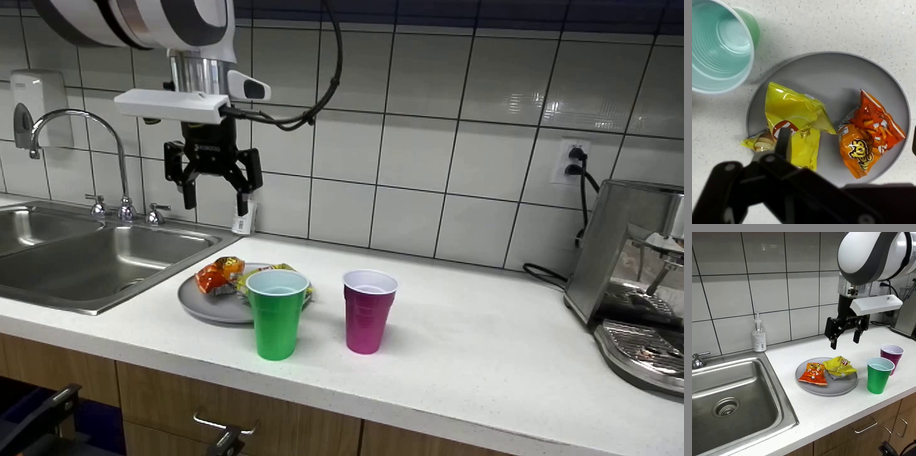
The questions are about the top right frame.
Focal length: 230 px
Quick check: how far is the plate at pixel (826, 66) from point (726, 79)? Tell me briefly.

Roughly 14.7cm in a straight line.

Quick check: how far is point (862, 111) from point (833, 55)? Tell me briefly.

Roughly 9.1cm in a straight line.

Quick check: how far is the yellow bag at pixel (792, 109) from point (782, 158)? Tell me briefly.

Roughly 18.5cm in a straight line.

Quick check: how far is point (827, 90) from point (784, 52)? Tell me briefly.

Roughly 8.6cm in a straight line.

Estimate how far from the lens the yellow bag at pixel (792, 109) is. Tell me briefly.

Close to 29.5cm.

Which sits closer to the camera, the plate at pixel (826, 66) or point (726, 79), in this frame? Tell me briefly.

Point (726, 79) sits closer.

Check the photo: how much farther is point (862, 111) than point (782, 158)? Tell me briefly.

It's 20.2cm farther away.

i need the depth for point (833, 55)
Tell me briefly.

Estimated at 32.6cm.

